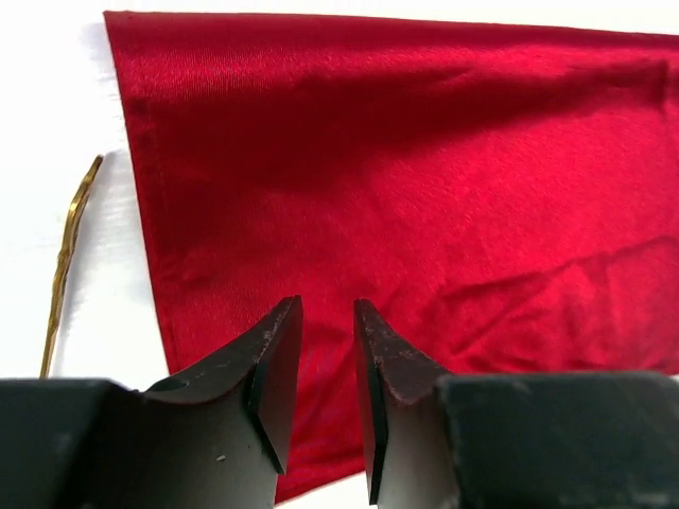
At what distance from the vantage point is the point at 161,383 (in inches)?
3.00

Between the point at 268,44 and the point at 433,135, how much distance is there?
0.082 metres

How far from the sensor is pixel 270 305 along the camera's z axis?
7.46 inches

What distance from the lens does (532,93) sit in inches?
7.89

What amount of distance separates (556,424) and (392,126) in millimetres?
167

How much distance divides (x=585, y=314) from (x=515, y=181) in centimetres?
12.3

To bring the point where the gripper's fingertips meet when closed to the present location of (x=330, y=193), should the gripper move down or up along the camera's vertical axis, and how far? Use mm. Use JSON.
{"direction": "up", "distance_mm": 46}

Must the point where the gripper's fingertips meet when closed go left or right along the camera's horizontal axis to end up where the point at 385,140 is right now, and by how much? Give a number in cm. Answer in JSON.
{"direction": "right", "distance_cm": 2.5}

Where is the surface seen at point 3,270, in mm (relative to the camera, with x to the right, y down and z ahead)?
(-123, 4, 150)

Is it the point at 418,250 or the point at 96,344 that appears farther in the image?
the point at 418,250

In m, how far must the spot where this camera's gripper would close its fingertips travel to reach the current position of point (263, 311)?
0.050

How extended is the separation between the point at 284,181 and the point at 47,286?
100 millimetres

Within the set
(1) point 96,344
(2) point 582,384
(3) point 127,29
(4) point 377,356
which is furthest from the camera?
(1) point 96,344

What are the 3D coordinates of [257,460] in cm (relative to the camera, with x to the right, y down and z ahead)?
(-1.6, 3.8, 7.7)

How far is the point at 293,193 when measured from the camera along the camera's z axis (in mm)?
176

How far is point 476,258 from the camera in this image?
0.227 metres

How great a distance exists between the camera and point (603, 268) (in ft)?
0.880

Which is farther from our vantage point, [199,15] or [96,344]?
[96,344]

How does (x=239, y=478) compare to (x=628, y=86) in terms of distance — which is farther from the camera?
(x=628, y=86)

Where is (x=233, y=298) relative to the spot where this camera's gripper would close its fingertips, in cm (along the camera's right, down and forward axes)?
(-4.2, 0.0, 3.2)

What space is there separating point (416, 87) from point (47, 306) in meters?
0.174

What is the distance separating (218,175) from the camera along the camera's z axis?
164 millimetres

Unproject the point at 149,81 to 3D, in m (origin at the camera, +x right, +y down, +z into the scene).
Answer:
(-0.067, -0.062, 0.142)

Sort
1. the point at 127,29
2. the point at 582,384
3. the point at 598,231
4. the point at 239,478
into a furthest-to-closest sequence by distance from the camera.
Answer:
the point at 598,231 → the point at 127,29 → the point at 239,478 → the point at 582,384

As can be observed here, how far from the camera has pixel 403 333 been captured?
0.740 feet

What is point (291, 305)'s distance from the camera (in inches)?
5.27
